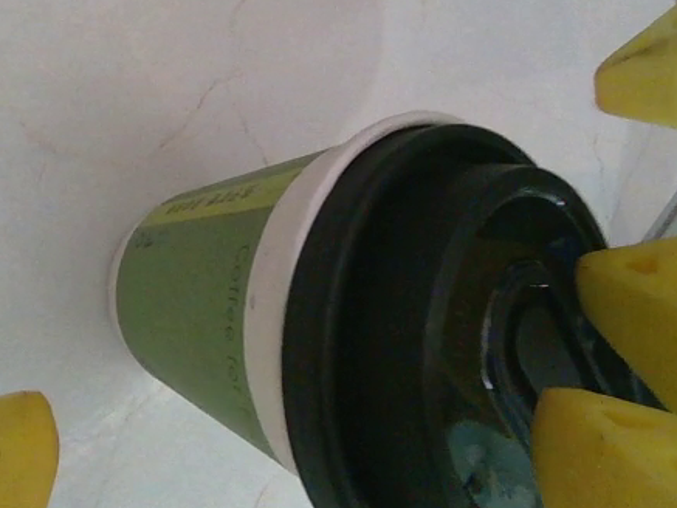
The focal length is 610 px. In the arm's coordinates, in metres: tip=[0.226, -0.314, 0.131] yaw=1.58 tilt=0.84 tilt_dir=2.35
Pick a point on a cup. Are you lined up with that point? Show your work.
Cup: pixel (213, 321)
Where the gripper would land if lowered straight down: (274, 416)
Offset right in the picture ≈ 0.005 m (measured in the arm's xy plane; from this camera angle, the point appears left of the landing spot)
Offset up in the picture ≈ 0.012 m
Picture right, in the arm's axes = (cos(yaw), sin(yaw)) = (cos(1.58), sin(1.58)) = (-0.009, 1.000)
Picture up, in the arm's axes = (-sin(yaw), cos(yaw)) = (-1.000, -0.009)
Move = offset right * picture right + offset up * picture up = 0.005 * (-0.009, 1.000) + 0.012 * (-1.000, -0.009) = (-0.012, 0.005) m
New position = tip + move = (0.226, -0.314) + (-0.012, 0.005) = (0.214, -0.309) m
Length of the move = sqrt((-0.012)^2 + 0.005^2) = 0.013 m
Lined up (within 0.02 m)? 0.013 < 0.02, so yes
